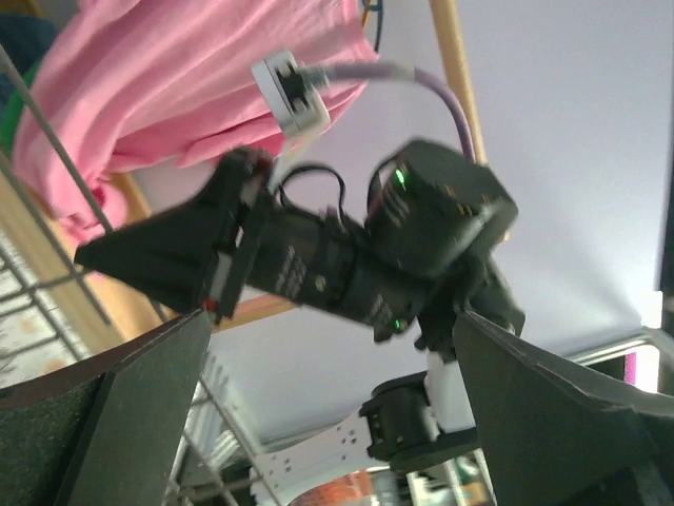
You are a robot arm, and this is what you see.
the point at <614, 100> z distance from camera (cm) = 66.6
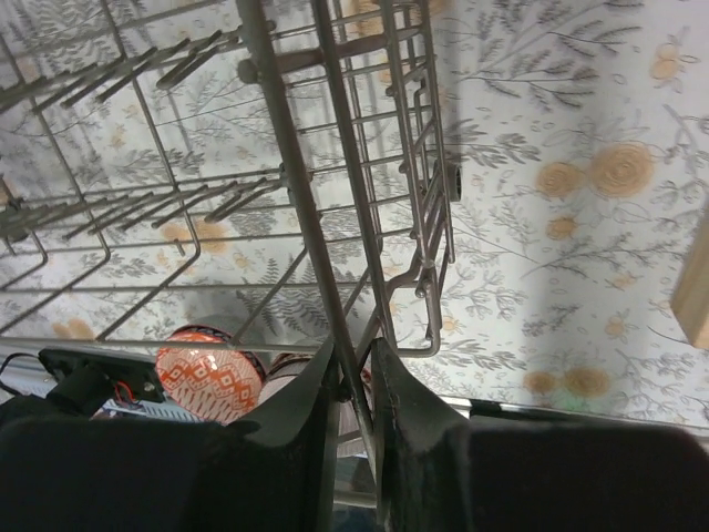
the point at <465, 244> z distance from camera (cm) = 36.6
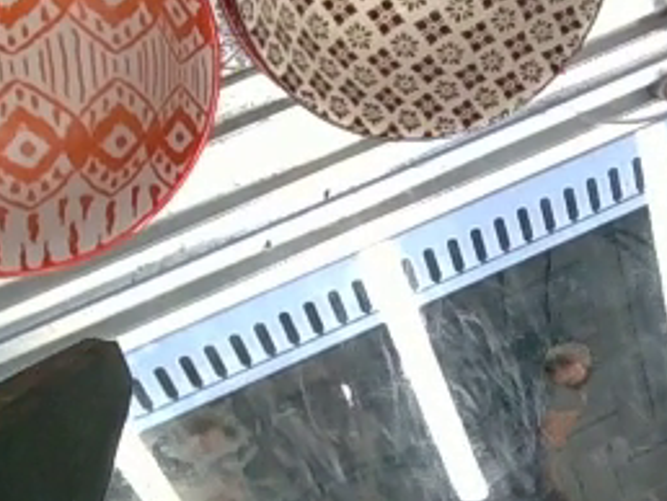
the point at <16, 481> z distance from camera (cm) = 11.9
